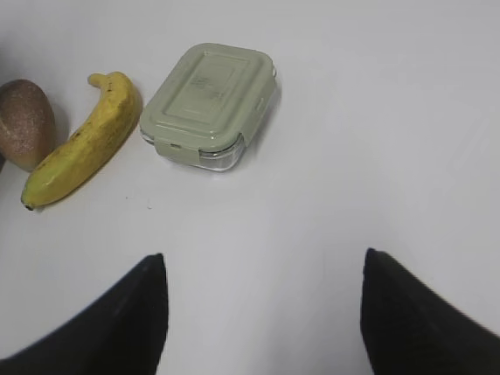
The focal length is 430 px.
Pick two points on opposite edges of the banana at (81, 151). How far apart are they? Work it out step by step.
True size: about 14.6 cm
Edges: (50, 203), (126, 77)
Size in the image = sqrt((126 - 50)^2 + (203 - 77)^2) = 147 px
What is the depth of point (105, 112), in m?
0.409
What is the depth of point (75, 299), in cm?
35.4
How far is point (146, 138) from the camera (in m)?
0.379
